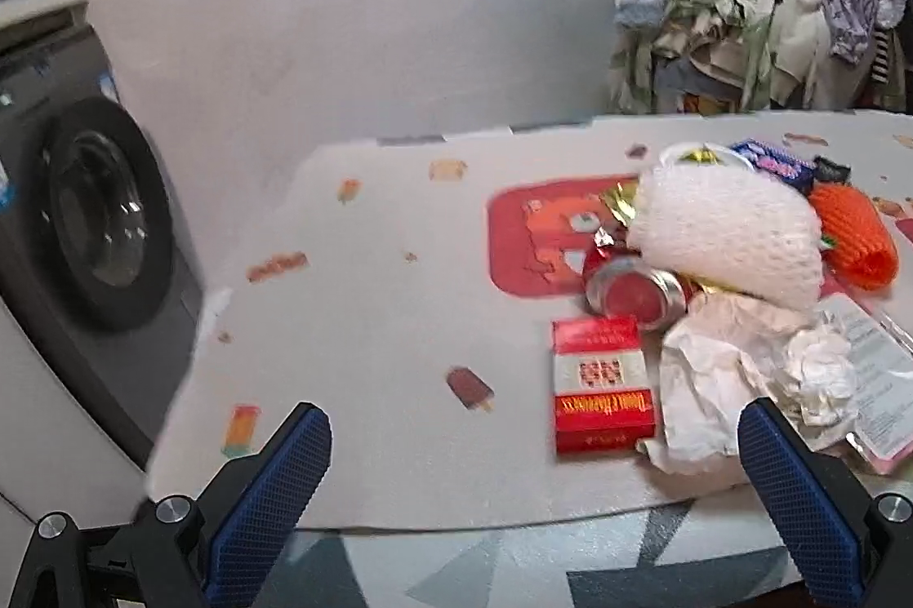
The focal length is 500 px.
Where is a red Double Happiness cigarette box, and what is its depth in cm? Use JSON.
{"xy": [603, 392], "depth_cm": 27.9}
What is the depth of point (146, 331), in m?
0.85
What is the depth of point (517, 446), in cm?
28.0
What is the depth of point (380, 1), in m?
1.02
